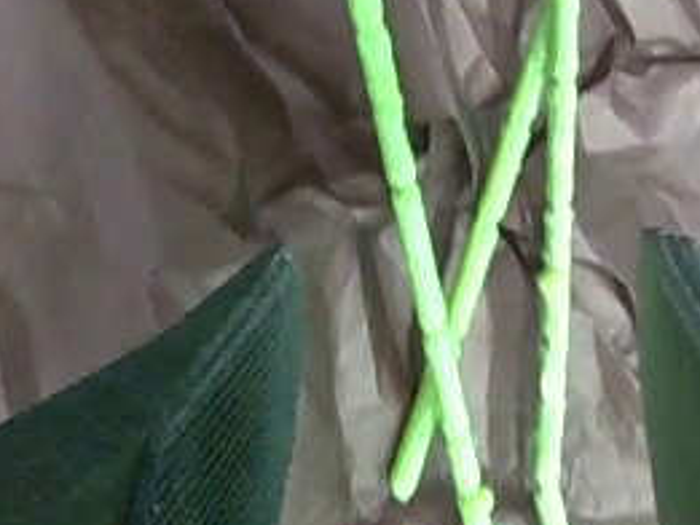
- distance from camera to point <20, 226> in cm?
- Approximately 15.9 cm.
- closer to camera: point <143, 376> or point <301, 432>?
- Point <143, 376>.
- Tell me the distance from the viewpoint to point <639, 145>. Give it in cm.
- Approximately 21.9 cm.
